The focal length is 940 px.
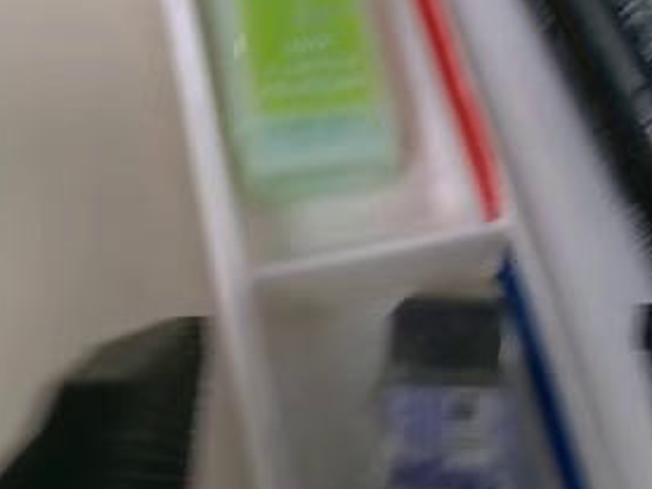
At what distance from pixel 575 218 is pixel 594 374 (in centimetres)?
2.6

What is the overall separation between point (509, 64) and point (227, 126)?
0.049 metres

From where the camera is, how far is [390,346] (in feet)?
0.427

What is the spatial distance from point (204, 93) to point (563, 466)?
0.082 m

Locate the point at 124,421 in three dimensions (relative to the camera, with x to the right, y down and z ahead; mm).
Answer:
(-17, 15, 80)

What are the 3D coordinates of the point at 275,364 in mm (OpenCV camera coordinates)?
(-7, 17, 134)

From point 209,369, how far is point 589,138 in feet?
0.237

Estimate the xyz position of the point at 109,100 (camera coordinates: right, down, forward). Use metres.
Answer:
(-0.036, -0.024, 0.156)

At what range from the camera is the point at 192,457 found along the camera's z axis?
3.89 inches

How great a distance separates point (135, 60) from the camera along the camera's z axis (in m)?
0.160

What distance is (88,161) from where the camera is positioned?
0.150 meters

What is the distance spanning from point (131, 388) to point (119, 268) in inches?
2.40

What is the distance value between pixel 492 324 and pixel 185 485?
0.052 m

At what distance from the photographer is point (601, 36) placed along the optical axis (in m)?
0.153

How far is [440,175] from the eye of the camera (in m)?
0.149

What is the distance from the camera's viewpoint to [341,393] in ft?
0.434

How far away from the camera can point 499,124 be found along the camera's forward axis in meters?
0.154

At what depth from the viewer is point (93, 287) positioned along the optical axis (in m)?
0.140
